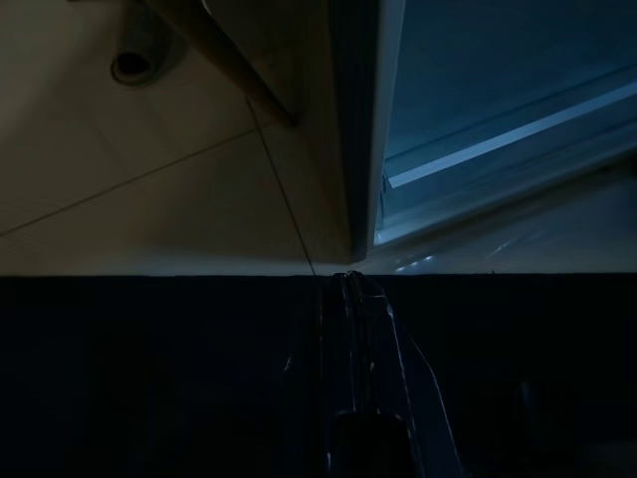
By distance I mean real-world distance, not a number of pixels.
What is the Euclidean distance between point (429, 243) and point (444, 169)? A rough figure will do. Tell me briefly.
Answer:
Somewhere around 27 centimeters.
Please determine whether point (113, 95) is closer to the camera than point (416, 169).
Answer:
No.
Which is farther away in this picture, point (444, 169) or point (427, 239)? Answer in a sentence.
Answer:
Point (427, 239) is farther.
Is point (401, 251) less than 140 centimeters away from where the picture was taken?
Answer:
Yes.
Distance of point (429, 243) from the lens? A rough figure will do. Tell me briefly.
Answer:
About 67 centimeters.
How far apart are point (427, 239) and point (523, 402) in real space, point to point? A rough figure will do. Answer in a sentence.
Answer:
I get 28 centimeters.
